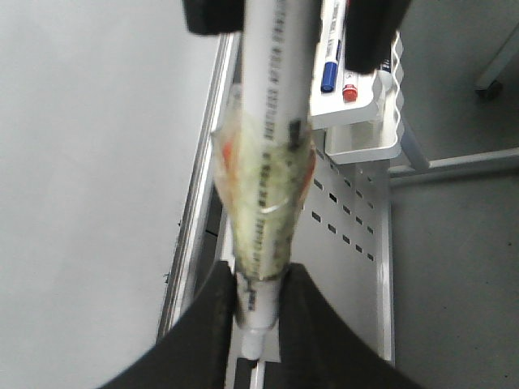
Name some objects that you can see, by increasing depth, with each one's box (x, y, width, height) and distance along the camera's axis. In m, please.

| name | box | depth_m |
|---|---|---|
| whiteboard | [0, 0, 217, 389] | 0.218 |
| red marker | [342, 69, 16, 34] | 0.410 |
| white plastic tray | [311, 15, 93, 150] | 0.485 |

